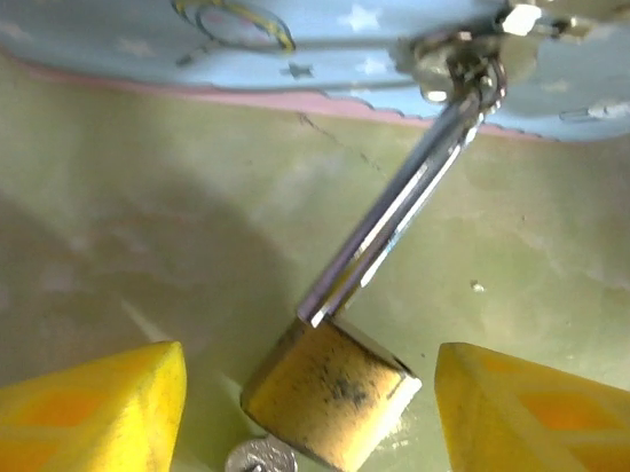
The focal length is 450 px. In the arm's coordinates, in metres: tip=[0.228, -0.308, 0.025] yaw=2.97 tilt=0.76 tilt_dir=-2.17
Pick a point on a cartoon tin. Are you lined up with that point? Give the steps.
Cartoon tin: pixel (283, 49)
Where the gripper would land, going straight down: (309, 337)
Error right in the image ≈ -0.014 m
Error up in the image ≈ 0.051 m
Image right, in the arm's axes = (cos(yaw), sin(yaw)) = (cos(2.97), sin(2.97)) = (-0.985, 0.171)
Image up, in the arm's axes = (-sin(yaw), cos(yaw)) = (-0.171, -0.985)
Move = error right · image right + error up · image up = -0.014 · (-0.985, 0.171) + 0.051 · (-0.171, -0.985) = (0.005, -0.053) m
Goal = tip + move = (0.228, -0.308) + (0.005, -0.053) = (0.233, -0.361) m
Length of the move = √(0.005² + (-0.053)²) = 0.053 m
Lined up (within 0.02 m)? 0.053 ≥ 0.02, so no
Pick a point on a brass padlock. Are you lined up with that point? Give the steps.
Brass padlock: pixel (333, 390)
Where the gripper would land, going straight down: (309, 337)
Error right in the image ≈ -0.002 m
Error up in the image ≈ -0.006 m
Image right, in the arm's axes = (cos(yaw), sin(yaw)) = (cos(2.97), sin(2.97)) = (-0.985, 0.171)
Image up, in the arm's axes = (-sin(yaw), cos(yaw)) = (-0.171, -0.985)
Move = error right · image right + error up · image up = -0.002 · (-0.985, 0.171) + (-0.006) · (-0.171, -0.985) = (0.003, 0.006) m
Goal = tip + move = (0.228, -0.308) + (0.003, 0.006) = (0.231, -0.302) m
Length of the move = √(0.003² + 0.006²) = 0.007 m
Lined up (within 0.02 m)? 0.007 < 0.02, so yes
